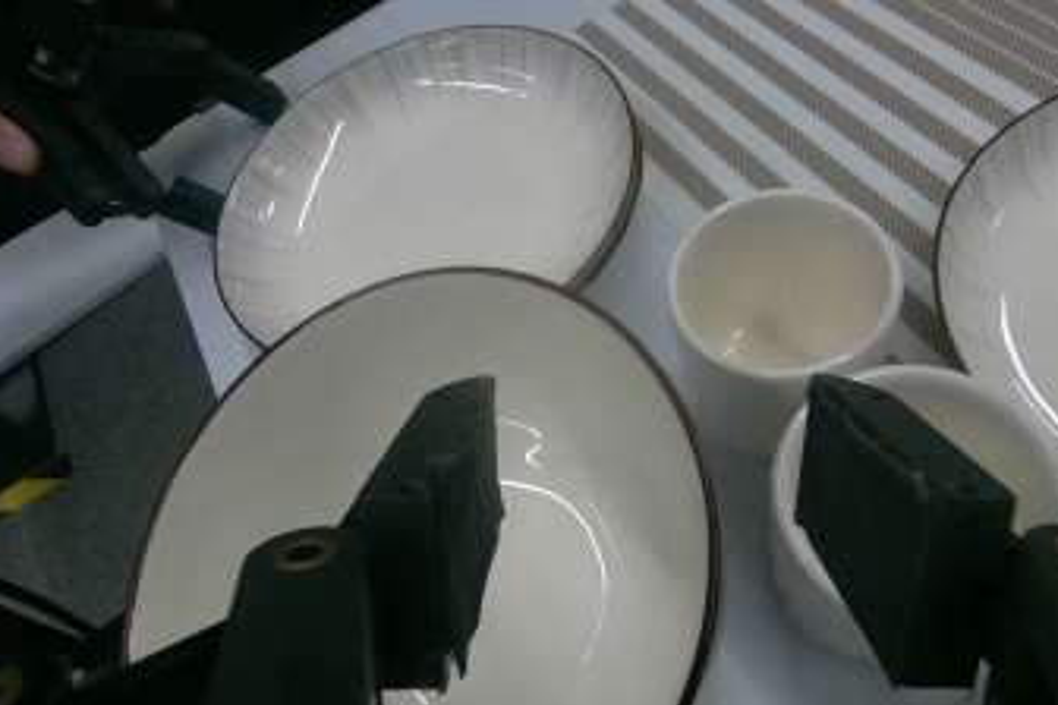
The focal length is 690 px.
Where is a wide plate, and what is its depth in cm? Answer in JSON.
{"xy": [451, 158], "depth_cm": 31.8}
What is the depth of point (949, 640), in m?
0.073
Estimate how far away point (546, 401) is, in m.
0.171
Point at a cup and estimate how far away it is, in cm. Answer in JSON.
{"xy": [785, 278], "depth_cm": 22.0}
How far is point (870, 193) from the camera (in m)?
0.273
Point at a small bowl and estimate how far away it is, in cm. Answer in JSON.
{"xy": [984, 426], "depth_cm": 16.0}
